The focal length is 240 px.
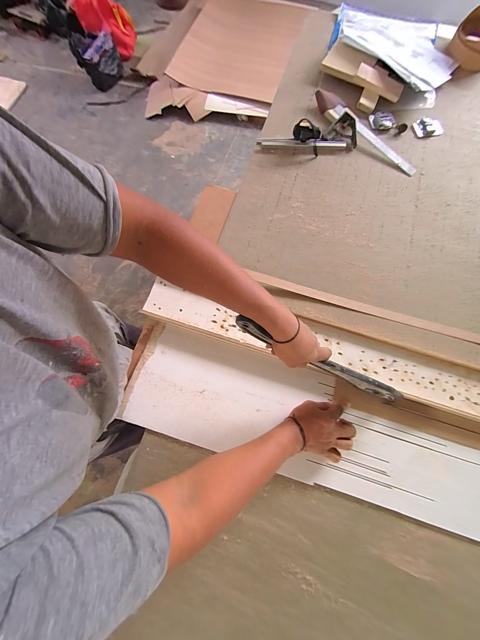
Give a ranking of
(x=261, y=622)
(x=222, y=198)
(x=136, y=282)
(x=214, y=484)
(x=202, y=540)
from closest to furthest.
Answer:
(x=202, y=540)
(x=214, y=484)
(x=261, y=622)
(x=222, y=198)
(x=136, y=282)

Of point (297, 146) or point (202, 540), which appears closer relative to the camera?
point (202, 540)

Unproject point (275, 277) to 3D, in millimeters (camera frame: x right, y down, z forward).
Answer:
(89, -106, 590)

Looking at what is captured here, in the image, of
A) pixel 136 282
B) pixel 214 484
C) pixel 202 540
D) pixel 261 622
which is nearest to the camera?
pixel 202 540

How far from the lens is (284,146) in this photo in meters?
0.69

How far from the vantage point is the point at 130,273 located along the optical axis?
1.46 meters

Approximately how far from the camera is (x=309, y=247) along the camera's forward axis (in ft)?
2.01

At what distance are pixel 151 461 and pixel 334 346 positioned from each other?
44.8 centimetres

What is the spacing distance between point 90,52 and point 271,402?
2.79 meters

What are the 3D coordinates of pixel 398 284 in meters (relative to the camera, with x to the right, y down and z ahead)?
(0.401, -0.089, 0.594)

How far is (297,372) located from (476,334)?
1.481 feet

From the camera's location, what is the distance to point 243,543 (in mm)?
458

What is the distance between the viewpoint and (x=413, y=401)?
0.51 meters

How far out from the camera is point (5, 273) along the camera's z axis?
194 mm

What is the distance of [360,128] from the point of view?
70.3 cm

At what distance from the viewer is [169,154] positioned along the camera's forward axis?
1724mm

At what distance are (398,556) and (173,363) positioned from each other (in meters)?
0.56

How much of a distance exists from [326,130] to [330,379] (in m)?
0.71

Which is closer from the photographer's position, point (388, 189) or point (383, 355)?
point (383, 355)

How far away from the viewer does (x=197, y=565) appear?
0.45 metres

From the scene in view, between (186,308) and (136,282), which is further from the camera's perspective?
(136,282)

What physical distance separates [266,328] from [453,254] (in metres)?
0.63

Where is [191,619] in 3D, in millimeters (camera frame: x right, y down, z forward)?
(-84, 518, 431)
